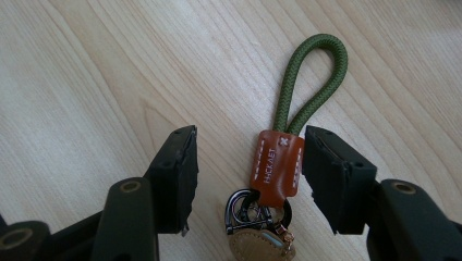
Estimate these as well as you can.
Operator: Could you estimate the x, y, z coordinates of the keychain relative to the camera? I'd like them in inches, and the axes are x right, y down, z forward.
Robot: 0.6, 2.0, 5.0
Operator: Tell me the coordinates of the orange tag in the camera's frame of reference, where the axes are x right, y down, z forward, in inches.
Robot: 0.9, 0.8, 4.9
